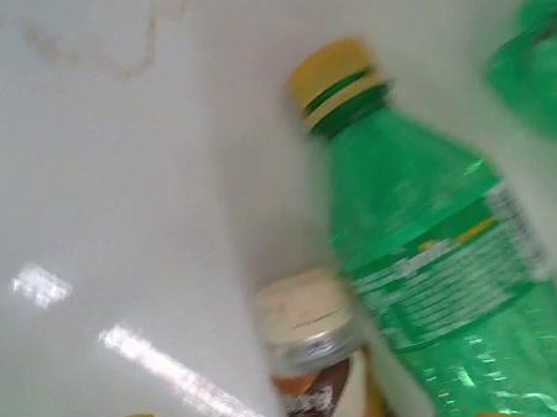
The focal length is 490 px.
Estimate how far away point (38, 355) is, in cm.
17.7
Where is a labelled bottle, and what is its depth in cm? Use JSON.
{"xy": [442, 256], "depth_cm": 13.8}
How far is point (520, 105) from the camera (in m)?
0.165
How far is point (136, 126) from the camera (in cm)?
16.9
